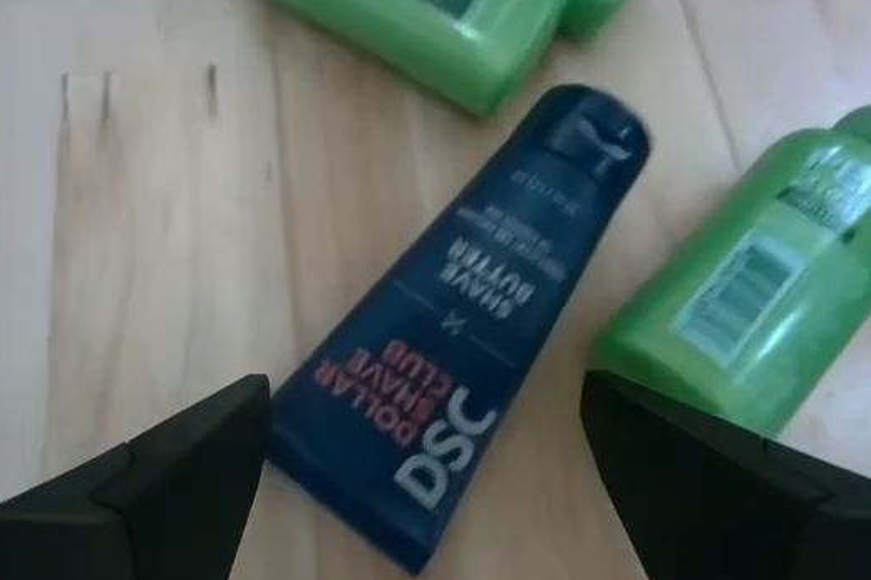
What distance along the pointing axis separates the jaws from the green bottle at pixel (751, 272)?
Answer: 1.1 centimetres more.
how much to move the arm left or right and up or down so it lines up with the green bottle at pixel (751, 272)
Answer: 6.7 centimetres right and 2.0 centimetres up should do it.
